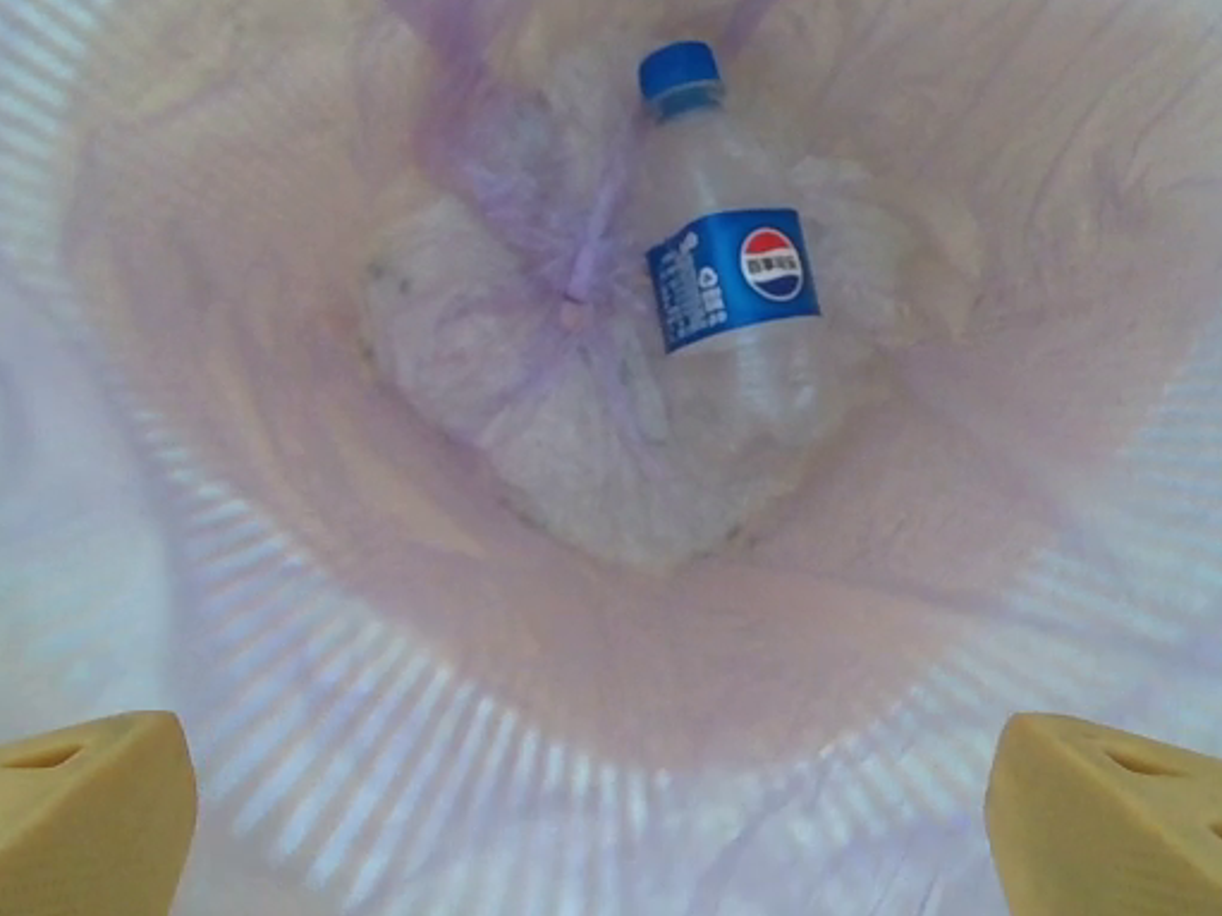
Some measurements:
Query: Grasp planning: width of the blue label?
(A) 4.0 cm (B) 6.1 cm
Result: A
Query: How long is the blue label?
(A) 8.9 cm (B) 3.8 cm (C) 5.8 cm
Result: C
